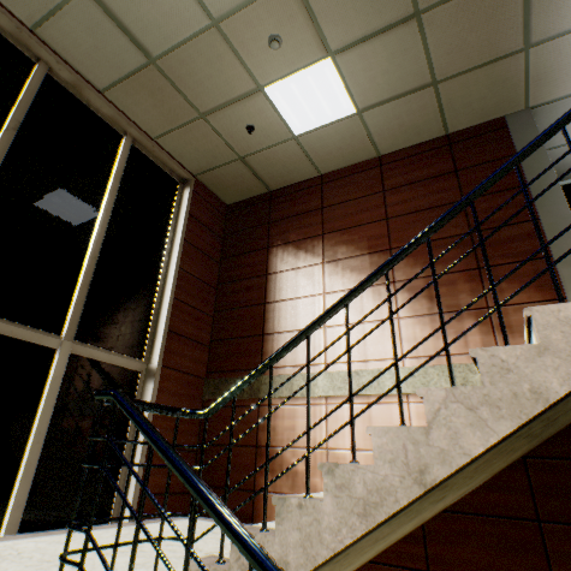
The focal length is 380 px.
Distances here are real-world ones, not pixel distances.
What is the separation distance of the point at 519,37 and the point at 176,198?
16.9ft

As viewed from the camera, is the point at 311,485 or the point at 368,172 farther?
the point at 368,172

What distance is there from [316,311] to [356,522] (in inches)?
146

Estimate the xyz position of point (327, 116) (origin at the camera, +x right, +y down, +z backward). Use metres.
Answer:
(0.59, -2.43, -5.31)

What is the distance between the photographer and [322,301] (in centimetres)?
561

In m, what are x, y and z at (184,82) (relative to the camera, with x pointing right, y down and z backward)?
(-1.35, -2.71, -4.81)

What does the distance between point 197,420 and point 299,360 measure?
1.80 meters

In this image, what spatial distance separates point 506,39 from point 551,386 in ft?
14.1

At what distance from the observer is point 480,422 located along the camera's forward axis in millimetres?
1866

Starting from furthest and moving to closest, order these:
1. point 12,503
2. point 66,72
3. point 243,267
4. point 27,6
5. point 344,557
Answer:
point 243,267
point 66,72
point 27,6
point 12,503
point 344,557

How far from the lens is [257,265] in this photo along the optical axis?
6.45 meters

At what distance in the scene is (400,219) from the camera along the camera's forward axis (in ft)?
18.0

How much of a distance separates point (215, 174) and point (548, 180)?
15.8 ft

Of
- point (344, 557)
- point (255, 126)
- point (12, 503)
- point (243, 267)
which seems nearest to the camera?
point (344, 557)

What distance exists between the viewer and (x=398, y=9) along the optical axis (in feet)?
13.0

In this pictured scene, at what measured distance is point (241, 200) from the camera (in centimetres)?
721

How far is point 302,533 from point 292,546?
8 centimetres

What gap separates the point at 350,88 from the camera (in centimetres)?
489

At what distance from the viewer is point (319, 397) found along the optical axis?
5.13 m

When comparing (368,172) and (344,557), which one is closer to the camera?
(344,557)

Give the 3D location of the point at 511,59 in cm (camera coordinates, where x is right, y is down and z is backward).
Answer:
(269, -272, -450)

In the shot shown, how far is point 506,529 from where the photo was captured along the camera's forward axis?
3854 millimetres
